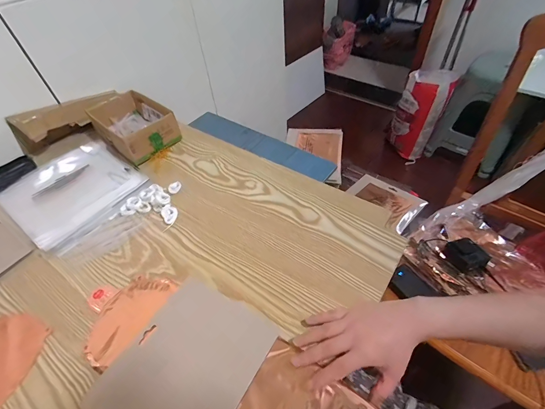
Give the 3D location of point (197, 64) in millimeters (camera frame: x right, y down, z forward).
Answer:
(-264, -491, 1015)

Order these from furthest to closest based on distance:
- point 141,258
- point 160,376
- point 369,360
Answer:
point 141,258 → point 160,376 → point 369,360

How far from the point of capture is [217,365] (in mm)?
365

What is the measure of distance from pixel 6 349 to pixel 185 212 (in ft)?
1.00

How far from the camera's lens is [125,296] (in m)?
0.43

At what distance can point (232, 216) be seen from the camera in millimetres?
528

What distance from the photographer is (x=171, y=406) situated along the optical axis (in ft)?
1.13

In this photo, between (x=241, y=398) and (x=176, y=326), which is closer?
(x=241, y=398)

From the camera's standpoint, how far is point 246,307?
0.41 metres

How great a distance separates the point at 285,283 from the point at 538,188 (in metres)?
0.84

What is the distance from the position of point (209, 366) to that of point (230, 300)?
0.09m

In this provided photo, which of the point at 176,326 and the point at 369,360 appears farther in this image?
the point at 176,326

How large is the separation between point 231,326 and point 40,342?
26.5 cm

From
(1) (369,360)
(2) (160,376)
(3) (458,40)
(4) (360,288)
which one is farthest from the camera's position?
(3) (458,40)

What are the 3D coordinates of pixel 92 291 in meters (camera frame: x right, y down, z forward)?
(-0.273, 0.133, 0.448)

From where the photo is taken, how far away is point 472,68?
1.44m

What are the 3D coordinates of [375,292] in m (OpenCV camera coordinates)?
(0.148, 0.127, 0.415)

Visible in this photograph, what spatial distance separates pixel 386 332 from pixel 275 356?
13.8cm

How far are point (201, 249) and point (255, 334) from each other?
0.17 m

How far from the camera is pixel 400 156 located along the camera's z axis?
1.86 meters

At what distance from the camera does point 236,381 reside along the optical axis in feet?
1.16

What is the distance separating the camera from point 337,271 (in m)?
0.44
